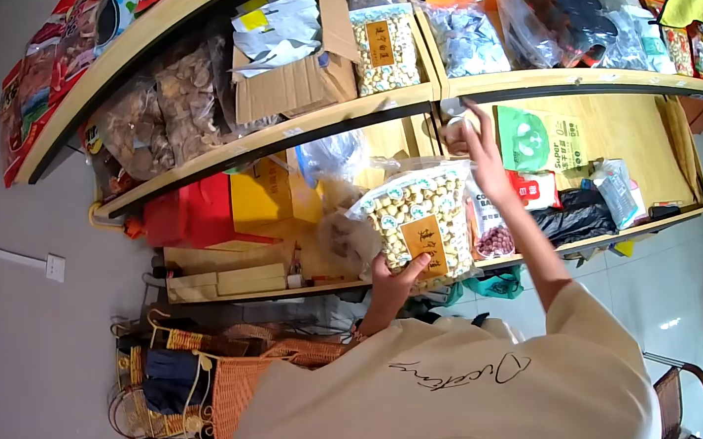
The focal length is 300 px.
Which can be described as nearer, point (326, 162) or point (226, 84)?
point (226, 84)

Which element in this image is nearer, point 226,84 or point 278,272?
point 226,84

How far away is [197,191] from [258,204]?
0.273 m

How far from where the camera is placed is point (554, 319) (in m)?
0.346

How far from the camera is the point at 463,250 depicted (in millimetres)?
403

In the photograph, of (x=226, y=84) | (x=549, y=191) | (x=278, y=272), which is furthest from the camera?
(x=278, y=272)

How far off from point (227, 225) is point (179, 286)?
0.515 meters

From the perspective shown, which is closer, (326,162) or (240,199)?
(240,199)

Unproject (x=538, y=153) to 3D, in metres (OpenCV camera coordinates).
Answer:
(0.605, -0.223, 0.828)

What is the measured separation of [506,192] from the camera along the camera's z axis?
0.367m

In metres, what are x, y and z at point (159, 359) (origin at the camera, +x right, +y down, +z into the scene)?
(-0.615, 0.437, 0.743)

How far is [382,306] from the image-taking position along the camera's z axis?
0.415m

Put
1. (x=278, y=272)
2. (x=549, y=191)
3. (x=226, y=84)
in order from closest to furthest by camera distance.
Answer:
(x=226, y=84) → (x=549, y=191) → (x=278, y=272)

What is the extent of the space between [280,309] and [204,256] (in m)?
0.638

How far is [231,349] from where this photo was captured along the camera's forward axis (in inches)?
40.56

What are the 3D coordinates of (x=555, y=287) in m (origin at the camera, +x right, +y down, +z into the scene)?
(0.295, 0.094, 0.356)

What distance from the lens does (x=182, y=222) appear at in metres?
0.850

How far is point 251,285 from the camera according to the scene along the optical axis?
3.369 feet

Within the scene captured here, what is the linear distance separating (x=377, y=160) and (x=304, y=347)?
63.4 cm

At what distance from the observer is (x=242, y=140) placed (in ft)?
2.152

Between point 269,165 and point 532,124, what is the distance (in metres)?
0.843

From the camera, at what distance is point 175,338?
0.811 m

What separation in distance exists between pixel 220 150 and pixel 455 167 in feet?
1.828
